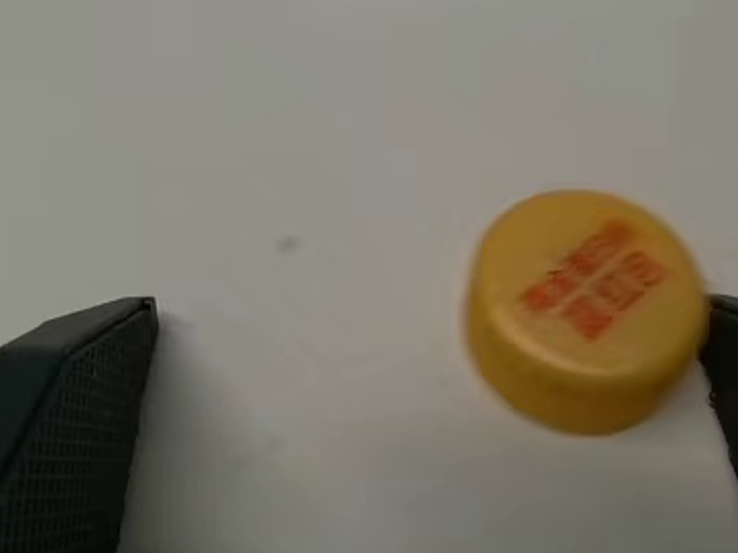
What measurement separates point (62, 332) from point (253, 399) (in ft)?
0.09

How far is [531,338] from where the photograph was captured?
3.62 inches

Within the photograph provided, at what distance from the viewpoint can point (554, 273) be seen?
3.78 inches

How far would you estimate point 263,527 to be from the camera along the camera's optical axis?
0.09m

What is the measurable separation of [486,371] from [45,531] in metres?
0.06

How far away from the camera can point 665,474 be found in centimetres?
10.0

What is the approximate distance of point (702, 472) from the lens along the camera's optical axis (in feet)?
0.33

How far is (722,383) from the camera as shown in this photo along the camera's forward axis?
9.2 cm

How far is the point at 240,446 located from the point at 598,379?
43 millimetres

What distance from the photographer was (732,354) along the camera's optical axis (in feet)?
0.29

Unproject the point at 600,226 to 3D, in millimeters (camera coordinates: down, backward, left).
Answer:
(-6, -99, -29)

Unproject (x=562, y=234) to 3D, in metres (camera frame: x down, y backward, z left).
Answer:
(-0.005, -0.098, -0.024)

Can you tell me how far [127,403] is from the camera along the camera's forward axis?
87 mm

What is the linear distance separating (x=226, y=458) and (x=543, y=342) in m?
0.04

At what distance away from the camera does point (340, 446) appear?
99 millimetres

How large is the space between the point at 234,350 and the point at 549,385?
4.0 cm

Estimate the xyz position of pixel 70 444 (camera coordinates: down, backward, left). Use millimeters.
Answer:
(16, -74, 28)

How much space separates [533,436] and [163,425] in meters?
0.05
